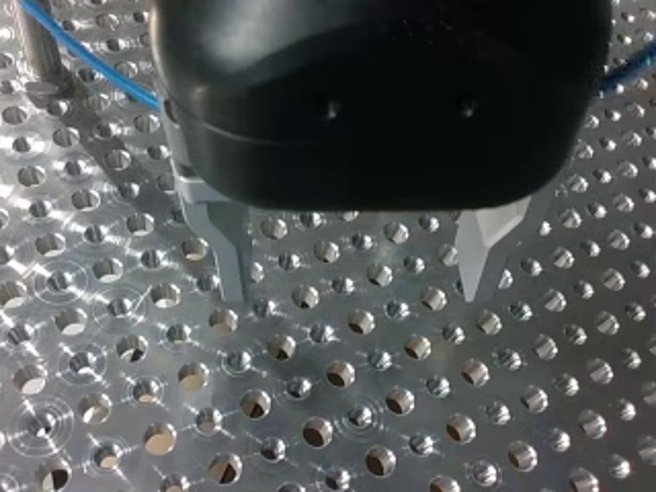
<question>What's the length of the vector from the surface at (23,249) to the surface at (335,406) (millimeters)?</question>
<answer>109 millimeters.</answer>
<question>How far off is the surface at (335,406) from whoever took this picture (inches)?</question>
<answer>7.3 inches.</answer>
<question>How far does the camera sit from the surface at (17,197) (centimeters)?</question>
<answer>20.2 centimeters.</answer>
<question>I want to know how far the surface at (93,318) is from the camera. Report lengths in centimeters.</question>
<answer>18.6 centimeters.</answer>
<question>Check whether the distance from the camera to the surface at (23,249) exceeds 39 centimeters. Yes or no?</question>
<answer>No.</answer>
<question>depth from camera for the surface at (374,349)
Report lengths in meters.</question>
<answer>0.199 meters.</answer>
